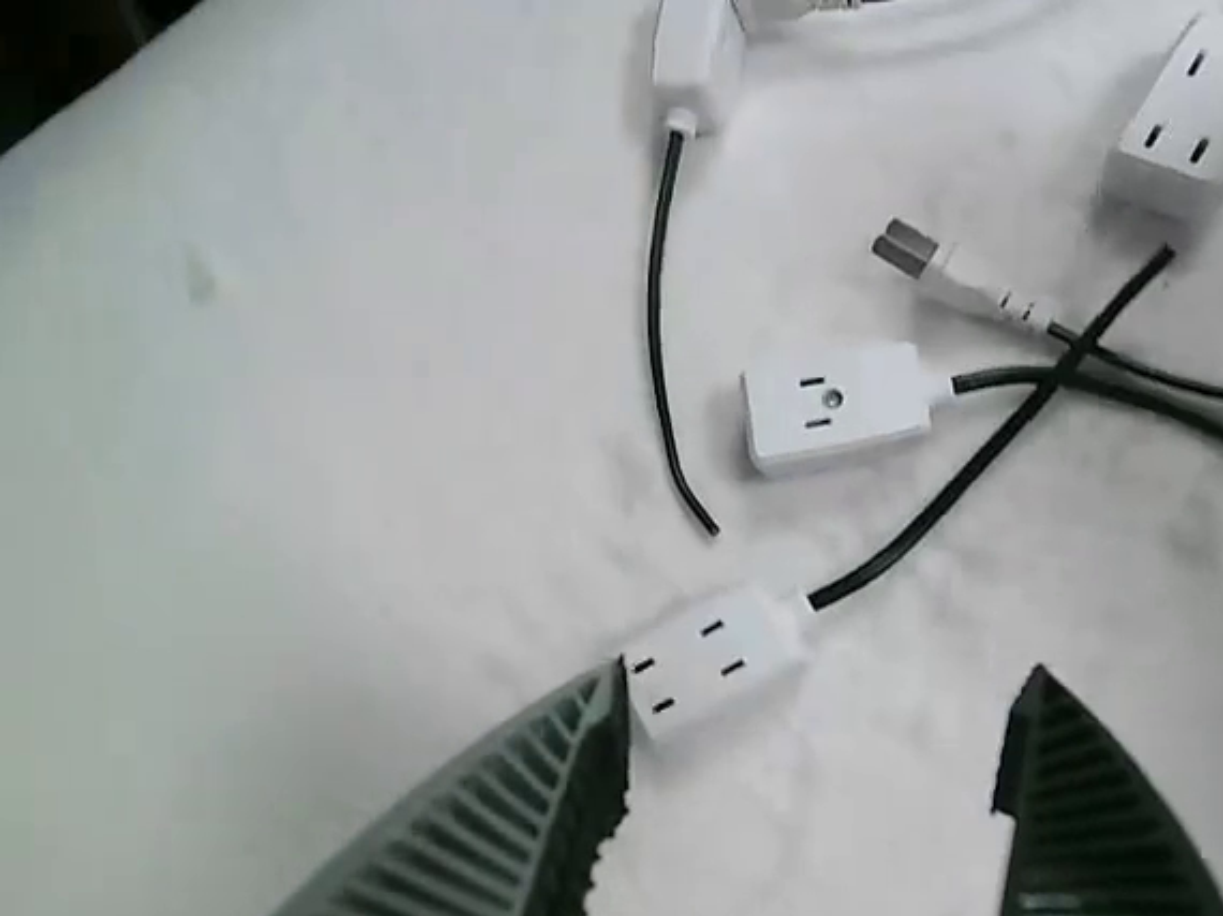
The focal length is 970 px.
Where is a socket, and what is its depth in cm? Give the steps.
Pixel: (717, 663)
Edge pixels: (693, 606), (743, 699)
Apparent size = √((743 - 693)² + (699 - 606)²) = 106 px
Actual size ≈ 3.0 cm
Distance from the camera = focal length × actual size / apparent size = 970 × 3.0 / 106 = 27.5 cm
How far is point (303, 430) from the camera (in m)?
0.339
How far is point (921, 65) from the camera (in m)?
0.294
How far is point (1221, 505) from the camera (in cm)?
24.7
